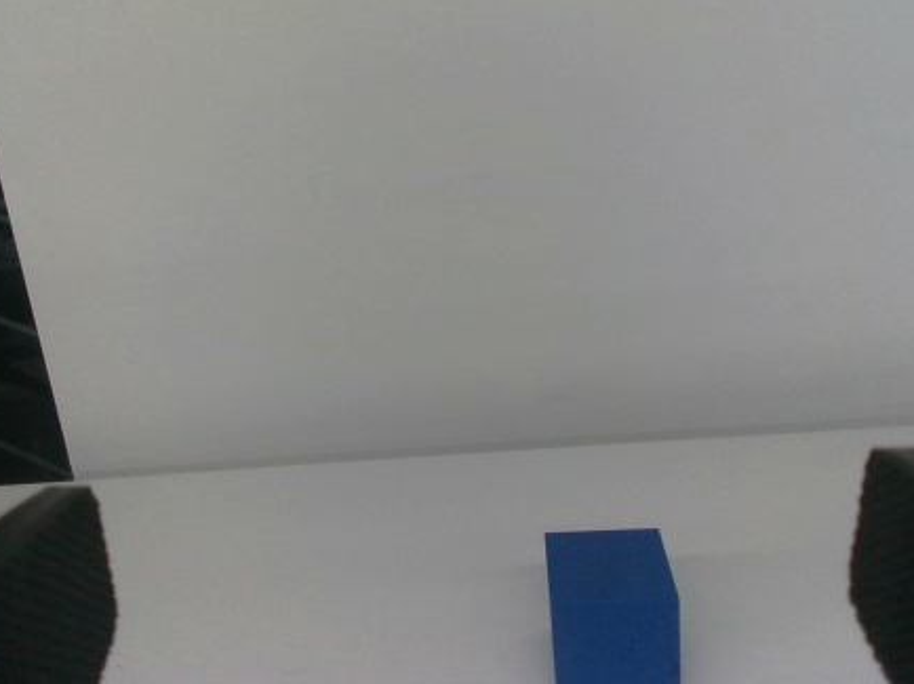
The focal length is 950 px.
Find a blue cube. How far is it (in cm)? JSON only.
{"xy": [613, 588], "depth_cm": 37.0}
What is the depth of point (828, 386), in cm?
62.1
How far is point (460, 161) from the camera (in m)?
0.574
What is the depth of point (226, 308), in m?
0.606
